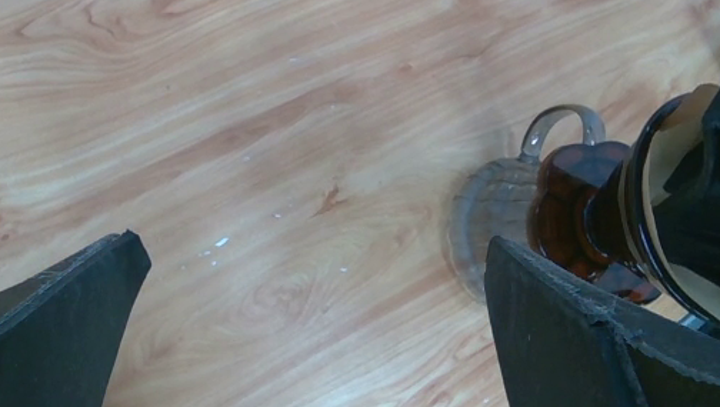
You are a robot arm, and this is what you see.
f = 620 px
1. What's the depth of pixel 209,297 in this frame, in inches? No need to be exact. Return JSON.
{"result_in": 14}
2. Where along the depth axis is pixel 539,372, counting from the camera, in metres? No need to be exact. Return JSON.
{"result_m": 0.12}
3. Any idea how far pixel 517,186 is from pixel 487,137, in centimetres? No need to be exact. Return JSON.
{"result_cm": 9}
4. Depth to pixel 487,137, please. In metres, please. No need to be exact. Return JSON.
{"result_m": 0.45}
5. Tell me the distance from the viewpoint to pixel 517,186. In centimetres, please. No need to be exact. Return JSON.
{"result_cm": 37}
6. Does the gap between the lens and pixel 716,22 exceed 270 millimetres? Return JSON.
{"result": true}
